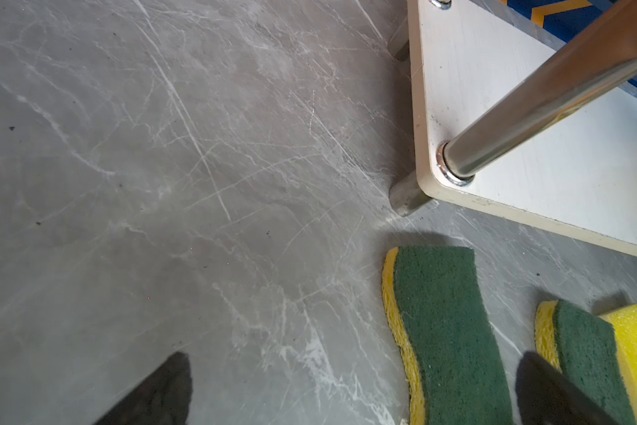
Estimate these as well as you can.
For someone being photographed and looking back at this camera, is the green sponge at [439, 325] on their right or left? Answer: Left
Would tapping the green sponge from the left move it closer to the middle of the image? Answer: No
